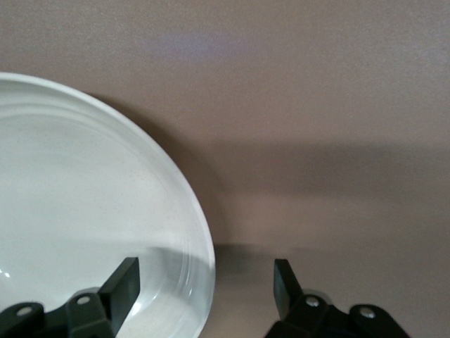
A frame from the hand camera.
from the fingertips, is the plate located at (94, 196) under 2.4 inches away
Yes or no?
No.
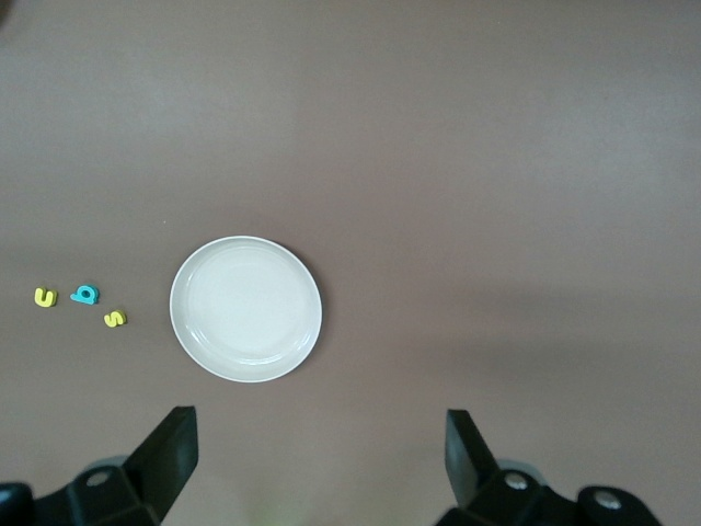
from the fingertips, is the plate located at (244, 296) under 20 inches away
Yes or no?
Yes.
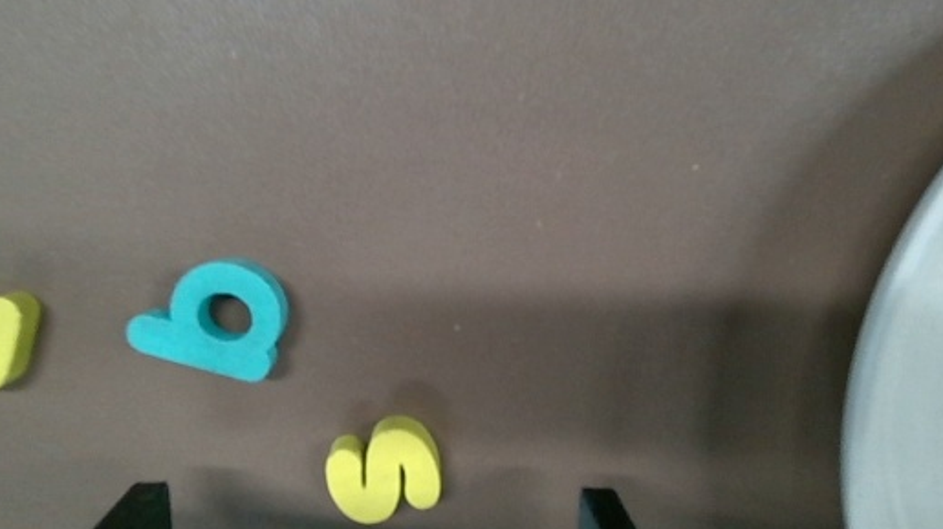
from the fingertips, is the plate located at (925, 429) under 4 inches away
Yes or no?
No.
